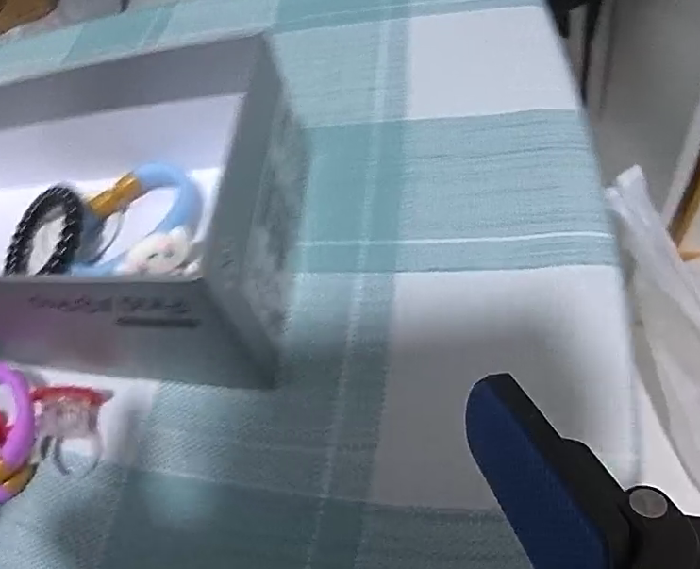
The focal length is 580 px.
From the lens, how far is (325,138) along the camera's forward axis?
0.756 ft

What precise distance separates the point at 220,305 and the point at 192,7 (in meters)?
0.256

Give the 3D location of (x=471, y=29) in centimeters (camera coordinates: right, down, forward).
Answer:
(6.1, -11.5, 25.1)

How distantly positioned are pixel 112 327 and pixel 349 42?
0.182 metres

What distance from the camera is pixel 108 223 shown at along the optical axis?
0.736 ft

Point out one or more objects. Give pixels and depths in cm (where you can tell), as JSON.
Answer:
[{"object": "teal checked tablecloth", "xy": [449, 214], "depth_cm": 20.0}, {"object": "light blue bangle", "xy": [168, 195]}, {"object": "grey box", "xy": [62, 299], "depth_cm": 13.9}, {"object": "black beaded bracelet", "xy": [45, 233]}, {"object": "small white charm", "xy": [158, 257], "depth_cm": 19.0}]

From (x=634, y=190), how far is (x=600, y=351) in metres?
0.278

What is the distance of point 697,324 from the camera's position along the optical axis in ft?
1.315

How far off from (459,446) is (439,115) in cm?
13.0

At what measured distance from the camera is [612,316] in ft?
0.553

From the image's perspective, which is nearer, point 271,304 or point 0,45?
point 271,304

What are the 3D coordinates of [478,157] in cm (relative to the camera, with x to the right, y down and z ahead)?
(4.9, -4.6, 21.0)

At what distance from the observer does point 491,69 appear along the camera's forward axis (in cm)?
23.4

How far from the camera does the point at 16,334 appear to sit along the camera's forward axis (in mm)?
167

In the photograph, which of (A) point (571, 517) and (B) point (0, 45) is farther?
(B) point (0, 45)

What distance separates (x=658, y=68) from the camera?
0.413 meters

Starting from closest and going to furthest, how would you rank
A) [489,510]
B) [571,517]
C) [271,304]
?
[571,517] < [489,510] < [271,304]

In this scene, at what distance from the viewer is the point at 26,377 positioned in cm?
19.0
